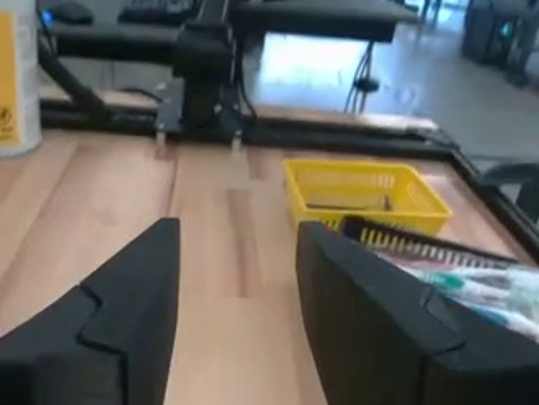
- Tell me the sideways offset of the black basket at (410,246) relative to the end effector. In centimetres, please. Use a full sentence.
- To be in line with the black basket at (410,246), the fingertips should slide 18.3 cm to the right.
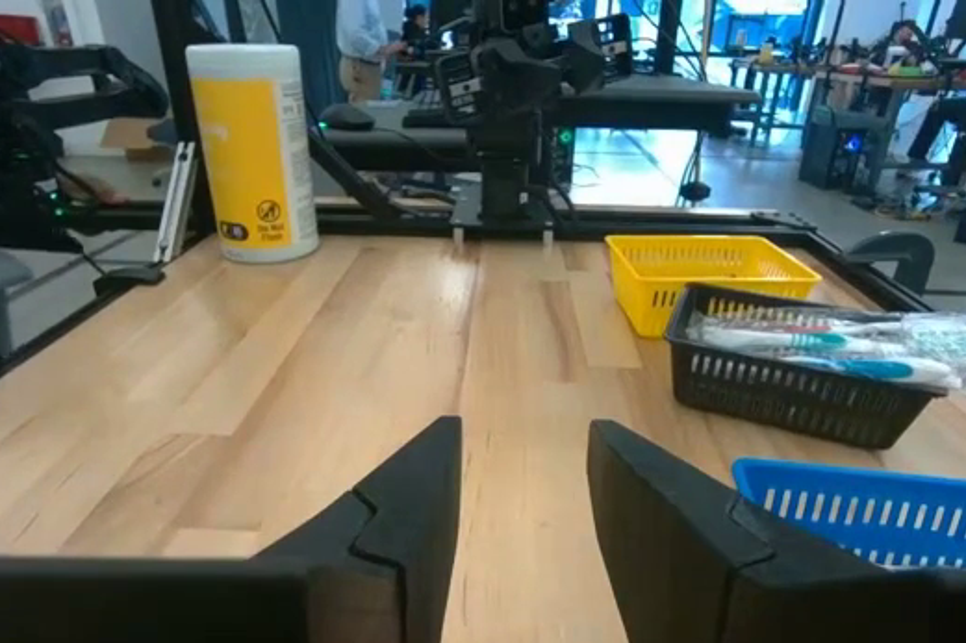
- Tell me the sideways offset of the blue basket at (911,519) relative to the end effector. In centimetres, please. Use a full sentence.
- To be in line with the blue basket at (911,519), the fingertips should slide 17.9 cm to the right.
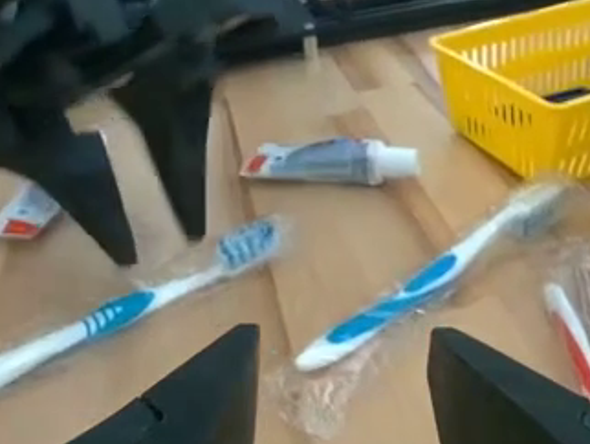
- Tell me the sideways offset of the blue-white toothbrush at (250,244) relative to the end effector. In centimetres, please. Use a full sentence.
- To be in line with the blue-white toothbrush at (250,244), the fingertips should slide 3.4 cm to the left.
